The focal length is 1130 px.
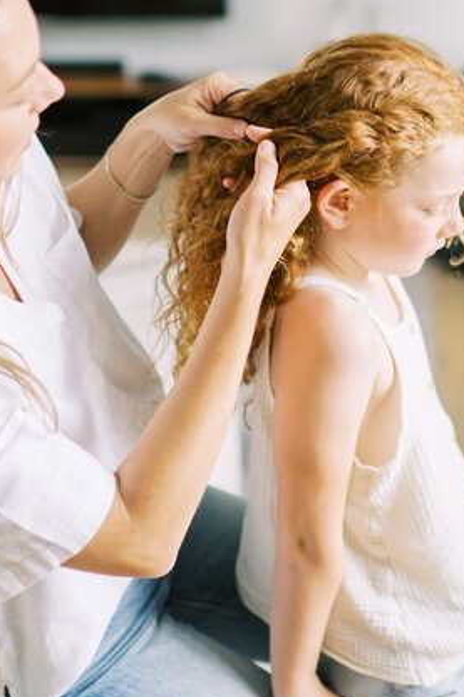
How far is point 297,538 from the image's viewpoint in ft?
3.28

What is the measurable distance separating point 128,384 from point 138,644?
247mm

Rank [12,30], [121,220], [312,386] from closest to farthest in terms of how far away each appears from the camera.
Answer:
[12,30] → [312,386] → [121,220]

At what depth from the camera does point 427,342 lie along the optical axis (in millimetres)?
3083

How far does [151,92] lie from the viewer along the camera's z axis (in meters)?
4.76

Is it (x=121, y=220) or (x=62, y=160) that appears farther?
(x=62, y=160)

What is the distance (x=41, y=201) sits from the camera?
43.8 inches

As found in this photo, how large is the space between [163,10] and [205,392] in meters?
4.23

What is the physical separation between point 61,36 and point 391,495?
4.35 metres

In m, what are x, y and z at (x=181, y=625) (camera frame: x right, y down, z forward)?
(-0.05, 0.28, 1.13)

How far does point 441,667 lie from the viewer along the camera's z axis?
3.50 ft

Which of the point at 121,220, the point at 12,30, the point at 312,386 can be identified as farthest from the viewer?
the point at 121,220

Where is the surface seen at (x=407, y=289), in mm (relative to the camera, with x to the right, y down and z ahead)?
(543, -183, 3506)

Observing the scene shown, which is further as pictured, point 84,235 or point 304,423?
point 84,235

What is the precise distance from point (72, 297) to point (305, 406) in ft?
0.84

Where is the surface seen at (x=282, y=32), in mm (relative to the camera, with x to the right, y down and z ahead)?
(212, -1335, 4840)

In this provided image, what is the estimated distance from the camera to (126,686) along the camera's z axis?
39.4 inches

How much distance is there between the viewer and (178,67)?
4972 millimetres

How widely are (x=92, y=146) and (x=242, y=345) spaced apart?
13.4ft

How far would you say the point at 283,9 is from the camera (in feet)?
15.7

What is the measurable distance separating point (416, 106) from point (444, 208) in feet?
0.33

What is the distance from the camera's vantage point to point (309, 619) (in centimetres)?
102

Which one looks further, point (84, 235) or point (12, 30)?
point (84, 235)
